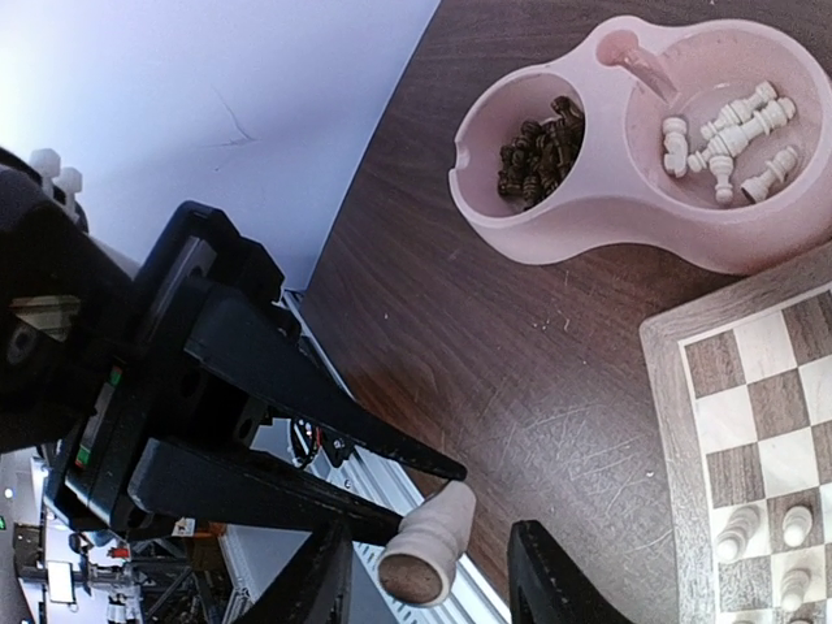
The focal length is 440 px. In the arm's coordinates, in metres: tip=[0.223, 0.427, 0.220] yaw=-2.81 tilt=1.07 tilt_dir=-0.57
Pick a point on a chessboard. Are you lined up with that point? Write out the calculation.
Chessboard: at (741, 356)
Where the gripper would land if it went straight down: (429, 544)
Offset right in the image ≈ 0.046 m
Offset up in the image ≈ 0.057 m
Image right, in the arm's axes = (cos(yaw), sin(yaw)) = (cos(-2.81), sin(-2.81)) = (-0.946, -0.326)
Image up, in the arm's axes = (-sin(yaw), cos(yaw)) = (0.326, -0.946)
Move = offset right × image right + offset up × image up = 0.046 × (-0.946, -0.326) + 0.057 × (0.326, -0.946) = (-0.025, -0.069) m
Goal = tip + move = (0.223, 0.427) + (-0.025, -0.069) = (0.198, 0.358) m
Length of the move = √((-0.025)² + (-0.069)²) = 0.073 m
Lined up (within 0.02 m)? 0.073 ≥ 0.02, so no
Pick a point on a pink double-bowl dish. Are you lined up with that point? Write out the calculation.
Pink double-bowl dish: at (637, 72)
Where the gripper would land if it went straight down: (429, 544)
Offset right in the image ≈ 0.043 m
Offset up in the image ≈ 0.247 m
Image right, in the arm's axes = (cos(yaw), sin(yaw)) = (cos(-2.81), sin(-2.81)) = (-0.946, -0.326)
Image up, in the arm's axes = (-sin(yaw), cos(yaw)) = (0.326, -0.946)
Move = offset right × image right + offset up × image up = 0.043 × (-0.946, -0.326) + 0.247 × (0.326, -0.946) = (0.040, -0.248) m
Goal = tip + move = (0.223, 0.427) + (0.040, -0.248) = (0.263, 0.179) m
Length of the move = √(0.040² + (-0.248)²) = 0.251 m
Lined up (within 0.02 m)? 0.251 ≥ 0.02, so no
